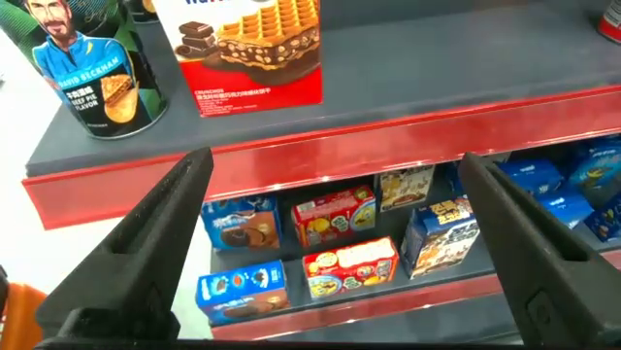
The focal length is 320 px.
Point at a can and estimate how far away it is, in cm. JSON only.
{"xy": [74, 35], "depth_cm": 18.1}
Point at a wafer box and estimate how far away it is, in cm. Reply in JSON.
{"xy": [246, 42], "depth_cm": 20.0}
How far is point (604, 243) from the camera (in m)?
0.59
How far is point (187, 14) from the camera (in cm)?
18.3
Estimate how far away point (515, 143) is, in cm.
25.8
